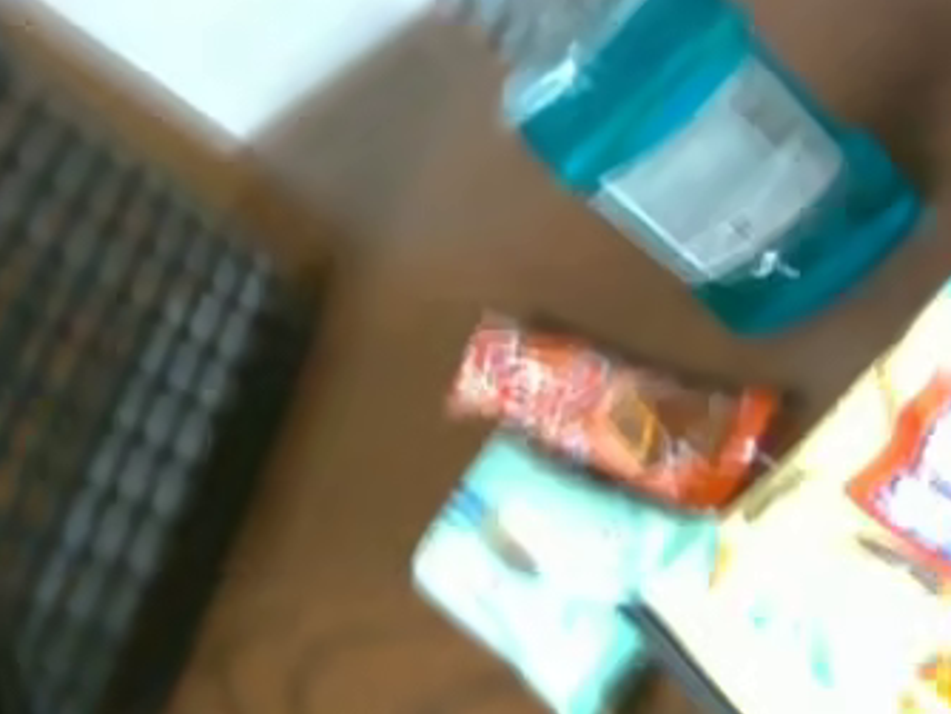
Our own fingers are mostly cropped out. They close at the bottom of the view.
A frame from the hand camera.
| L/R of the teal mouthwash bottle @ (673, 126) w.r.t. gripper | Right. |
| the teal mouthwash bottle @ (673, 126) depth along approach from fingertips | 0.196 m. |
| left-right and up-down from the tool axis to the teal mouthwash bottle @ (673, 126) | 0.056 m to the right; 0.020 m up. |
